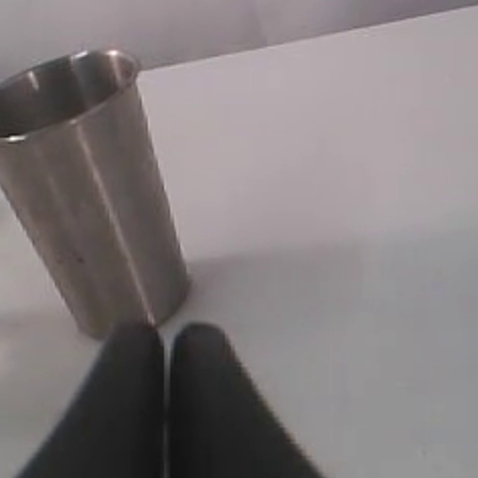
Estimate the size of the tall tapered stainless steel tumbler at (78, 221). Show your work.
Physical size ~ 13.6 cm
Edges: (40, 64), (106, 333)
Size in pixels = sqrt((106 - 40)**2 + (333 - 64)**2) = 277 px
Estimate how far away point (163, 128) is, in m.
0.70
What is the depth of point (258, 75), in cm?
73.2
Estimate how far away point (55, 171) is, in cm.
42.7
